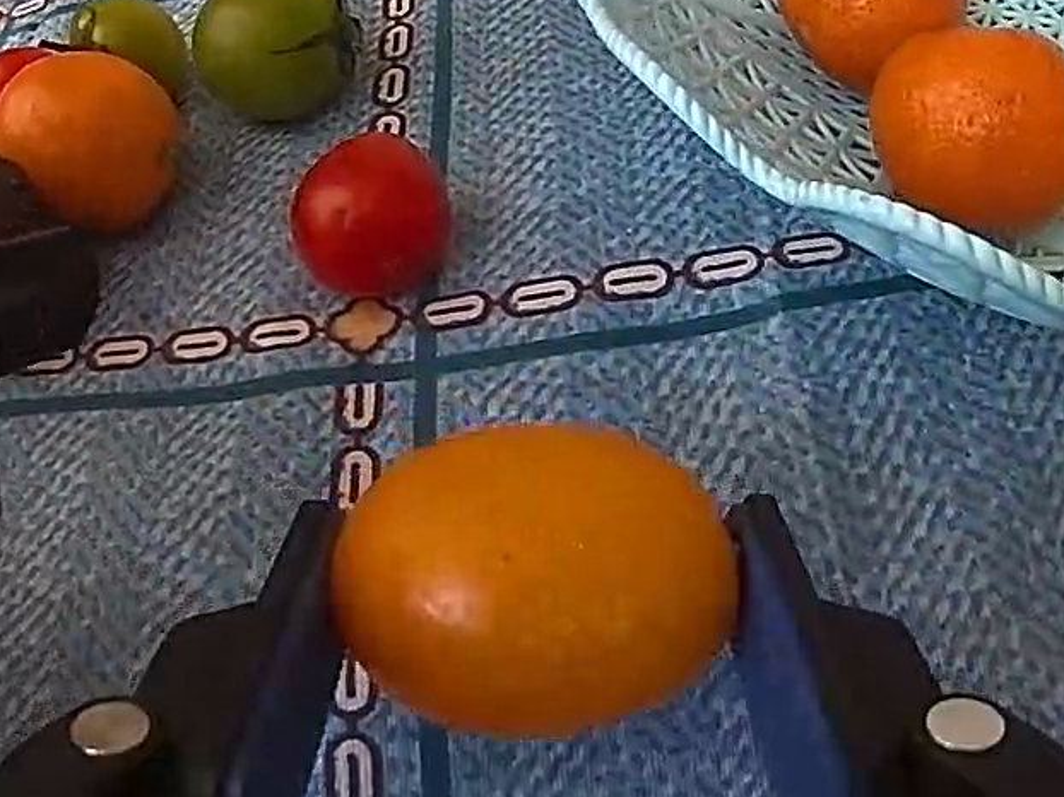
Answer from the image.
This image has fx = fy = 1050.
> Given the location of the red tomato seen at (372, 212), what camera-frame translation (left/right, up/down, forward/back) would bring the oval orange fruit seen at (524, 582) to it? [mm] No need to be exact.
left 26, then up 39, then forward 75
> Given a 90 mm finger opening, is the oval orange fruit seen at (524, 582) too wide?
No
> Robot gripper fingers open to 40 mm: is the red tomato seen at (372, 212) narrow enough to fit between them?
Yes
